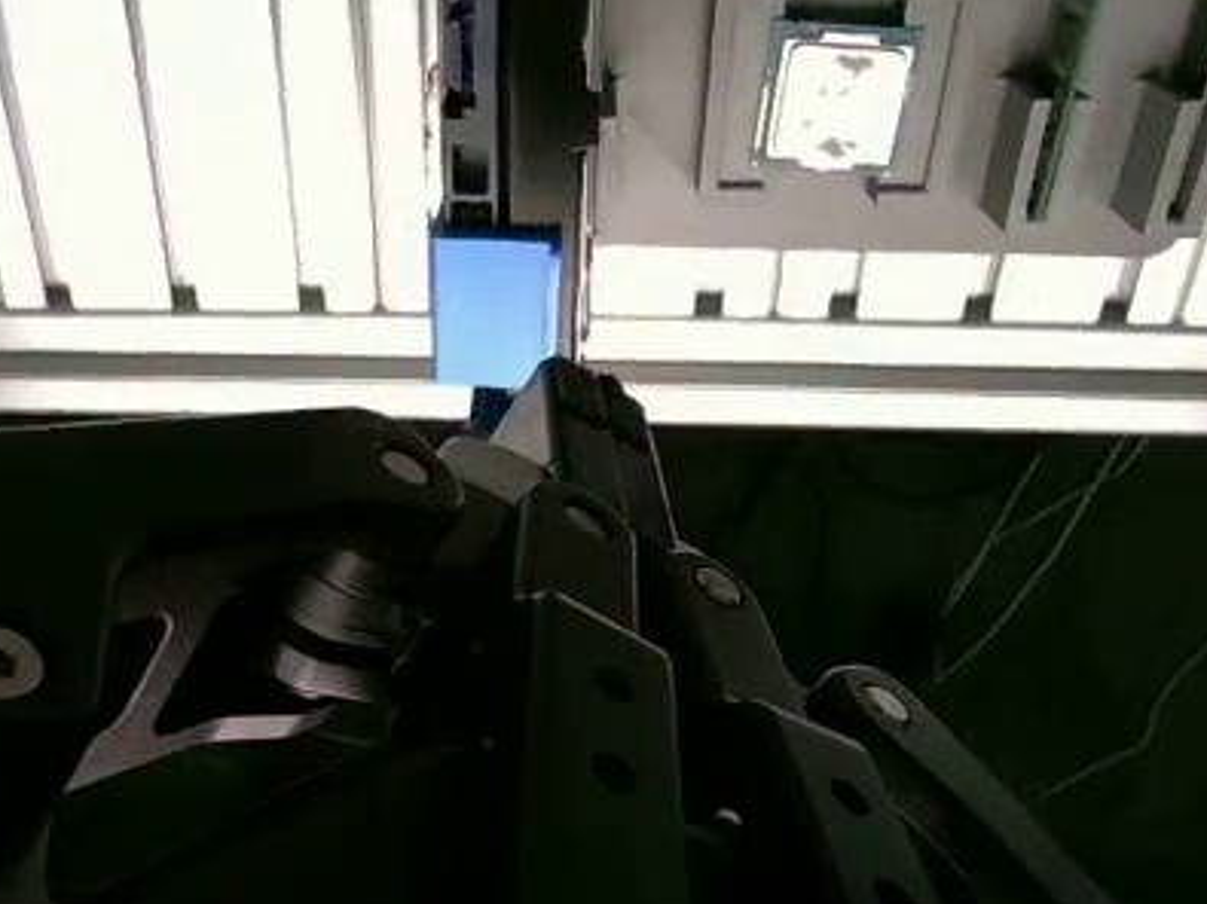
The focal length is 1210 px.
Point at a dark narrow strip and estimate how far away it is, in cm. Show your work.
Pixel: (542, 47)
Edges: (499, 34), (584, 33)
Apparent size = √((584 - 499)² + (34 - 33)²) = 85 px
Actual size ≈ 1.2 cm
Depth = focal length · actual size / apparent size = 1210 · 1.2 / 85 = 17.1 cm
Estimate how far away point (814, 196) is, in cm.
33.0
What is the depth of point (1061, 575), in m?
1.427
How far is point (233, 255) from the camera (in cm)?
36.3
